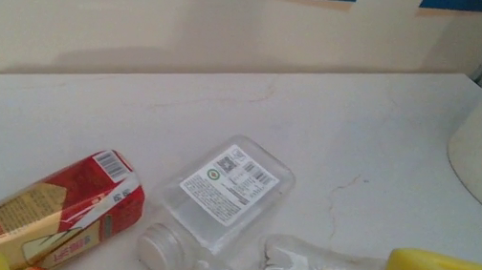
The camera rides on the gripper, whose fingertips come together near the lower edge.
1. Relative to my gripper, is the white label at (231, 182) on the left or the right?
Right.
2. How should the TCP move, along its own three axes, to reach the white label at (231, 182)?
0.036 m to the right; 0.130 m down; 0.234 m forward.
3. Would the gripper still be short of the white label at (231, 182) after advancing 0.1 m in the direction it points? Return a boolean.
true
